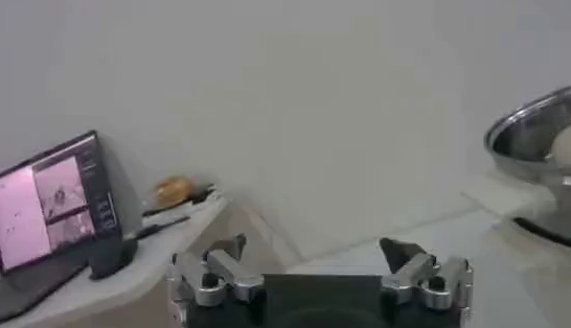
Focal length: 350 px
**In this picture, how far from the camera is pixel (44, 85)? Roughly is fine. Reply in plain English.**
Maybe 825 mm.

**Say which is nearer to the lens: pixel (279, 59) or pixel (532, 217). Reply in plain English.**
Pretty sure it's pixel (532, 217).

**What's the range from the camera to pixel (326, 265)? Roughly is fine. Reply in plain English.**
About 733 mm from the camera.

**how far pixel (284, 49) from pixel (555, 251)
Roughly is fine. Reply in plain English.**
~546 mm

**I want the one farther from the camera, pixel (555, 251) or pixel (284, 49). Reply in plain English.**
Probably pixel (284, 49).

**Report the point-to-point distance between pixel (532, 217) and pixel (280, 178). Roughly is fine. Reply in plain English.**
Approximately 512 mm.

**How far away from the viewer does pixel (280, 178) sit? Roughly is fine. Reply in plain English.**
That's 754 mm.

